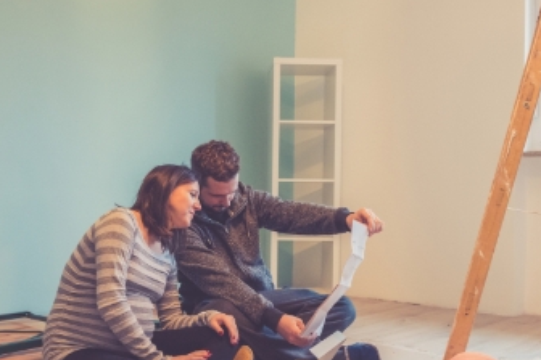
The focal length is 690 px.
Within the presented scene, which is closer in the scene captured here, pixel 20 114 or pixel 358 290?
pixel 20 114

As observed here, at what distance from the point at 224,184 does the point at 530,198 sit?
6.17ft

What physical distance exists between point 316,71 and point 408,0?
651mm

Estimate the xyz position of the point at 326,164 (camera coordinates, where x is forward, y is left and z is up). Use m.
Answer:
(4.13, -0.32, 0.09)

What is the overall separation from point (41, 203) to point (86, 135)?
39cm

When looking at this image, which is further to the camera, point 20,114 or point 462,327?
point 20,114

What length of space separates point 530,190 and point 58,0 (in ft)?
7.85

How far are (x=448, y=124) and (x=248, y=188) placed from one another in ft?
5.21

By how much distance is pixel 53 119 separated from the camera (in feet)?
10.2

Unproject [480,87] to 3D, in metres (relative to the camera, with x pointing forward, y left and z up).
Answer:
(3.51, -1.03, 0.45)

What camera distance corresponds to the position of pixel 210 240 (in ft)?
7.32

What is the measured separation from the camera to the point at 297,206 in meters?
2.38

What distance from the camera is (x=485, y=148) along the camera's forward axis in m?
3.49

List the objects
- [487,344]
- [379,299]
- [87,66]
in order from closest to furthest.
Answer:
[487,344], [87,66], [379,299]

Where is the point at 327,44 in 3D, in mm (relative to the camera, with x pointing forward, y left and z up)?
(4126, -330, 796)

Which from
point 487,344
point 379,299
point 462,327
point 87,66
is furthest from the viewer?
point 379,299

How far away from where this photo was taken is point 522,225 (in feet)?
11.3

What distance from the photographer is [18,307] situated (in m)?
2.98

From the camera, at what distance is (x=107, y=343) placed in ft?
5.96

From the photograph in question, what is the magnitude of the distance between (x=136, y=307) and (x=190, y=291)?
1.52ft

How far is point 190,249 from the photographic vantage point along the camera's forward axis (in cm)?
215

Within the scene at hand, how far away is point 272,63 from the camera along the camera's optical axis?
405 cm

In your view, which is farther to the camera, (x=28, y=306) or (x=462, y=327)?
(x=28, y=306)
